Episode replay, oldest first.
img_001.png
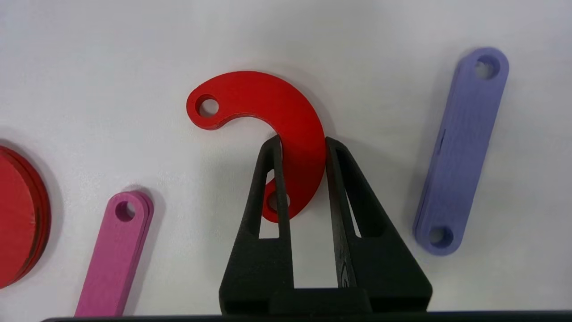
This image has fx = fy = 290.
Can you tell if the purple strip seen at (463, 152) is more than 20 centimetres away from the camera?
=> No.
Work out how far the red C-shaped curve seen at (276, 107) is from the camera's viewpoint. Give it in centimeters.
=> 11.7
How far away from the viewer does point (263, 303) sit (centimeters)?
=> 6.4
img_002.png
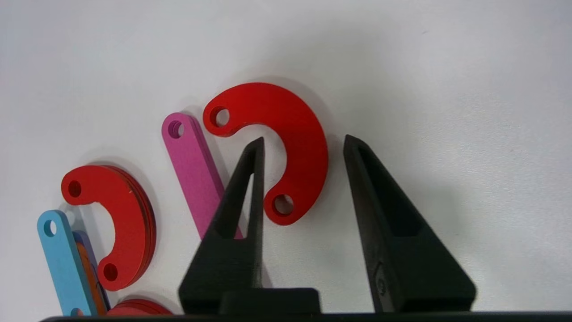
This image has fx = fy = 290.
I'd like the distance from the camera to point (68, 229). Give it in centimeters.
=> 15.6
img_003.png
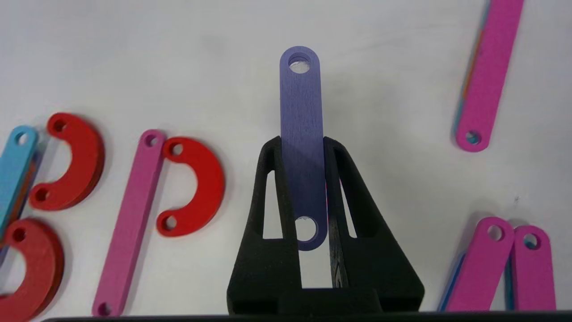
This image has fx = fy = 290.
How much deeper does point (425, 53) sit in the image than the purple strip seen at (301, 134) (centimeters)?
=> 8.7
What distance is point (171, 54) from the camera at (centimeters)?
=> 22.6
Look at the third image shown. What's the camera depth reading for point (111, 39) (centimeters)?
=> 23.4
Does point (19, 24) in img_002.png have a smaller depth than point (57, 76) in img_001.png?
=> No.
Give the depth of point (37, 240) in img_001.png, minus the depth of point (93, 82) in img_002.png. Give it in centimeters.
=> -2.9
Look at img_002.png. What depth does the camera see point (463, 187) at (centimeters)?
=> 10.8
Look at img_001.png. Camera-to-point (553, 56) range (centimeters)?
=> 12.4
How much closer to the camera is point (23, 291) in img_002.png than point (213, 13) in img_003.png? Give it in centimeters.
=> 5.5
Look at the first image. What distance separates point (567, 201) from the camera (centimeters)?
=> 12.3
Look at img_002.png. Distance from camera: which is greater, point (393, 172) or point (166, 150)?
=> point (166, 150)
